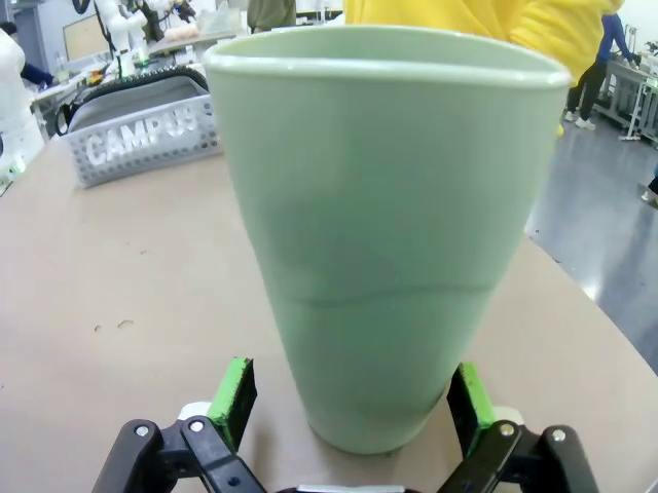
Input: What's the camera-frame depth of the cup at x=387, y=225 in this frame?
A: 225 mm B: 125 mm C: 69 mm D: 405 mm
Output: C
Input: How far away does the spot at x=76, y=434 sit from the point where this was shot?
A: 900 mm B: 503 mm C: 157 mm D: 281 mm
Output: C
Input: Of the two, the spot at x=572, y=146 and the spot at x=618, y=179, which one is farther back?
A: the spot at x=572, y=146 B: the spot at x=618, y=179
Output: A
